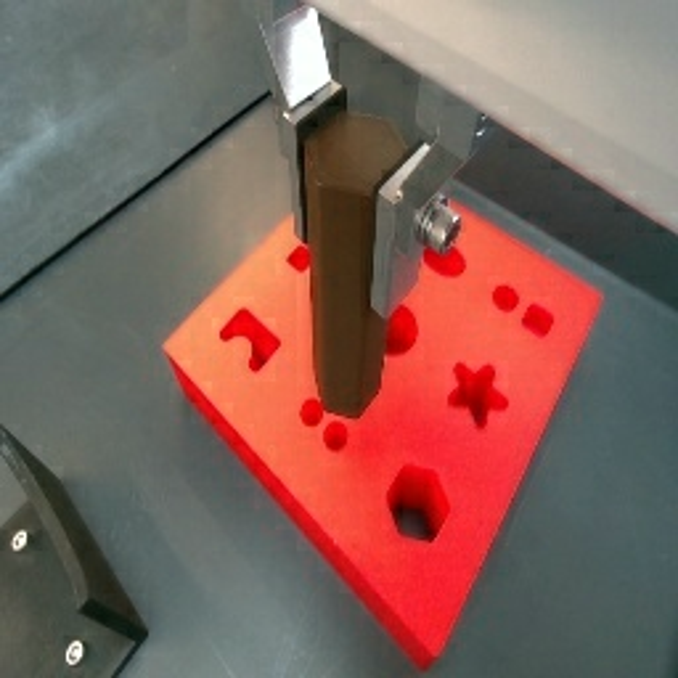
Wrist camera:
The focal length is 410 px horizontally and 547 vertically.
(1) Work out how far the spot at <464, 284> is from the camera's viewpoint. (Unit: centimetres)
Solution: Looks like 31.2 centimetres.
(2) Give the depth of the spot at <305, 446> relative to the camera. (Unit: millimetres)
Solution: It's 256 millimetres away.
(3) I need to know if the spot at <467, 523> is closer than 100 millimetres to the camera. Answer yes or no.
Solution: No.
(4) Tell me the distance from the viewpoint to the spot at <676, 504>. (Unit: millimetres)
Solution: 282 millimetres or so.
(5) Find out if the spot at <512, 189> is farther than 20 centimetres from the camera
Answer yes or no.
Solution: Yes.
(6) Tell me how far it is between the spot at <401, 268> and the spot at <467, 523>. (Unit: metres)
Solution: Roughly 0.146 metres.
